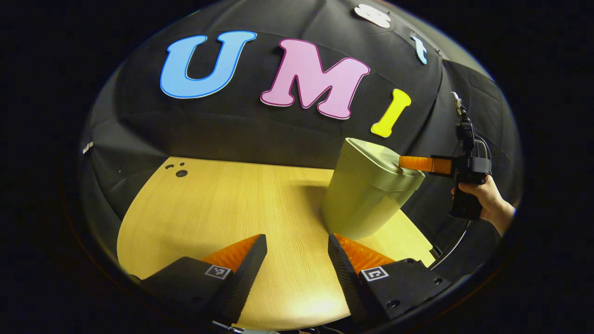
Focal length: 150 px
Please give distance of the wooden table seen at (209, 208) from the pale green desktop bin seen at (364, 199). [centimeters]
41.4 centimeters.

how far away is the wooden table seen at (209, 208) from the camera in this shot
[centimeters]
36.9 centimeters.

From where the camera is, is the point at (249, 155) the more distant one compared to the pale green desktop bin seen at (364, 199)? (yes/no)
Yes.

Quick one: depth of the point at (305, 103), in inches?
17.6 inches.

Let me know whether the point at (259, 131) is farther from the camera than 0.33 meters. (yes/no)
Yes.

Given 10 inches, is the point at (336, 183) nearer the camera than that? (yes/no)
No.

